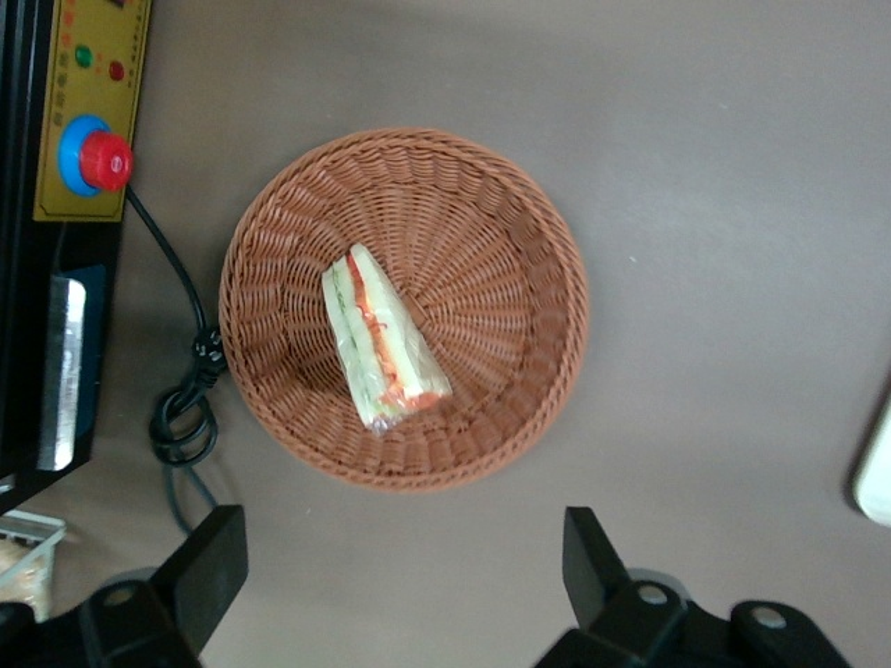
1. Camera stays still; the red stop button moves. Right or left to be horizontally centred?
Right.
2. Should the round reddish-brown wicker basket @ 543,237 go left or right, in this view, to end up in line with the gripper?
Left.
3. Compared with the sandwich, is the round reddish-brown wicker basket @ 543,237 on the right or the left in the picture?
Right.
